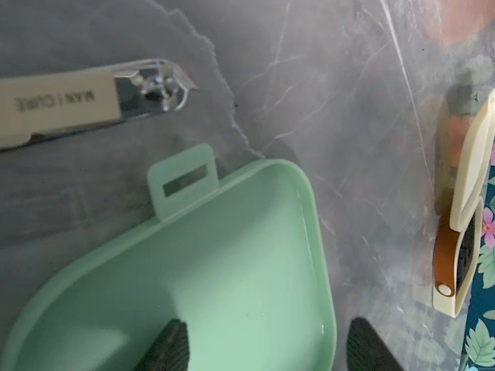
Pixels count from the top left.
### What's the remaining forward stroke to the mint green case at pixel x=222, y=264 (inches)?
0.8 in.

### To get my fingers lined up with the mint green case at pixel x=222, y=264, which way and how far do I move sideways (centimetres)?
1.8 cm to the left.

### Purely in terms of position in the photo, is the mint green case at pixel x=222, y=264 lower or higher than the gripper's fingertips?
Higher.

